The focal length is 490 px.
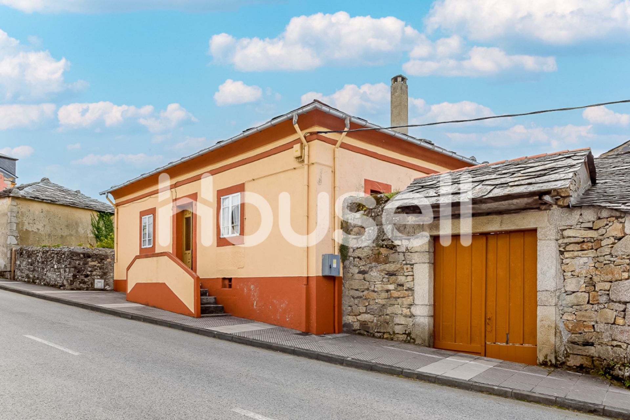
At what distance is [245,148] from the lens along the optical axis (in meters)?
12.5

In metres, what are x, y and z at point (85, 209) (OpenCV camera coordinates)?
(-11.27, -0.02, 24.09)

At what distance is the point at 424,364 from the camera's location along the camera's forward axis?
25.1 feet

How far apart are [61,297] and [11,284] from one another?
542 centimetres

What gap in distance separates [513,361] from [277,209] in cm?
592

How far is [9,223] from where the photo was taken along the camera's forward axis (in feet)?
69.4

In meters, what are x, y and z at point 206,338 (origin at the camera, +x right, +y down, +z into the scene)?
(-2.20, 2.59, 9.92)

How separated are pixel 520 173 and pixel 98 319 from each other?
379 inches

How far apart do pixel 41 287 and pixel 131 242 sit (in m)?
3.85

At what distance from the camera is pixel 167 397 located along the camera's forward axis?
5.33 m

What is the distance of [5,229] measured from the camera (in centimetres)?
2127

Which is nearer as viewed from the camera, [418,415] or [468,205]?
[418,415]

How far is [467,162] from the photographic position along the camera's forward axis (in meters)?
14.8

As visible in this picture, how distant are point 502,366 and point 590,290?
1754 mm

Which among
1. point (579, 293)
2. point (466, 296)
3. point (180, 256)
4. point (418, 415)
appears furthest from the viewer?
point (180, 256)

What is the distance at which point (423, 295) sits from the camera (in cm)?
923

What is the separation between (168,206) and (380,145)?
24.1ft

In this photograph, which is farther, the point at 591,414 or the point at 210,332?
the point at 210,332

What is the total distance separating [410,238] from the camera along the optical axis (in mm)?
9555

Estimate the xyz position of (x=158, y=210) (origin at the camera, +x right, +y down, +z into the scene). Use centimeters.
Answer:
(-516, 3, 1625)

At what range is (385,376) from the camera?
723cm

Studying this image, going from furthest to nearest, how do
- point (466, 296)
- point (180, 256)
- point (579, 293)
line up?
point (180, 256)
point (466, 296)
point (579, 293)

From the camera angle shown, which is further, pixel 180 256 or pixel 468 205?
pixel 180 256
